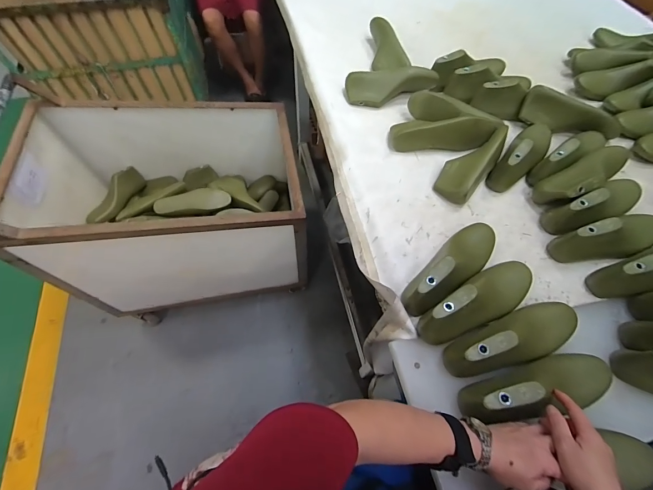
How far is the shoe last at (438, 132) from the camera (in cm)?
77.6
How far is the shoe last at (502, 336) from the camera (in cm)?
52.1
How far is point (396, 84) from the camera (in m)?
0.823
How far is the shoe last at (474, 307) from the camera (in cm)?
55.0
